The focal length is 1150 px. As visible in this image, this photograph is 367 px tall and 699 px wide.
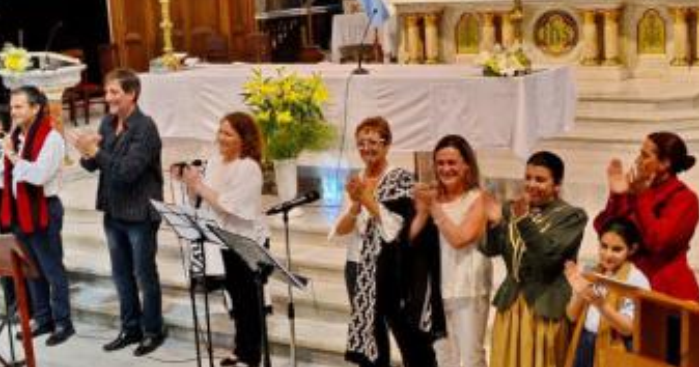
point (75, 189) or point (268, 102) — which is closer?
point (268, 102)

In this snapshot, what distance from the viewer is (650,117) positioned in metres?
10.5

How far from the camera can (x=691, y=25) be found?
1151 centimetres

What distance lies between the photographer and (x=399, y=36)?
1294 centimetres

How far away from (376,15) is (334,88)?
112 inches

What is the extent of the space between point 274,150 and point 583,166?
288 centimetres

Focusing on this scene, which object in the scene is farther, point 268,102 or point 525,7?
point 525,7

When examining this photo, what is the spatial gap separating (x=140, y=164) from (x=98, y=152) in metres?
0.29

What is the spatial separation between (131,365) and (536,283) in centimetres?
305

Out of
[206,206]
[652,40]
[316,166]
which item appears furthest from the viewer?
[652,40]

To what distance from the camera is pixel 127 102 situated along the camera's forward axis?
6711 mm

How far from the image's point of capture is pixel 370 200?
521 centimetres

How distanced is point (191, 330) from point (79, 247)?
197 cm

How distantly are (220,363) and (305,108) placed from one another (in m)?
2.29

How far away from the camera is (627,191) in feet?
16.1

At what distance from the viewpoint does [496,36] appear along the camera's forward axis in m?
12.4

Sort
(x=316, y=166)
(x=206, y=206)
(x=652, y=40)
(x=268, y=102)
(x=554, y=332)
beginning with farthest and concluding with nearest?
(x=652, y=40) > (x=316, y=166) > (x=268, y=102) > (x=206, y=206) > (x=554, y=332)

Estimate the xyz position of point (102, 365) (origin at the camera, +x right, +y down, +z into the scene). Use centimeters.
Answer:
(-147, 109, 686)

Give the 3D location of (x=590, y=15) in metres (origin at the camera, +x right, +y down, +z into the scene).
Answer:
(2.43, -1.70, 11.68)

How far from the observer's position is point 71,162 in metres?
11.1

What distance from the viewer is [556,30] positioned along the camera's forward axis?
12.1 meters

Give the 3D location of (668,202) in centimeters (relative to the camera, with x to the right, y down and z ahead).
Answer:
(132, 8, 474)
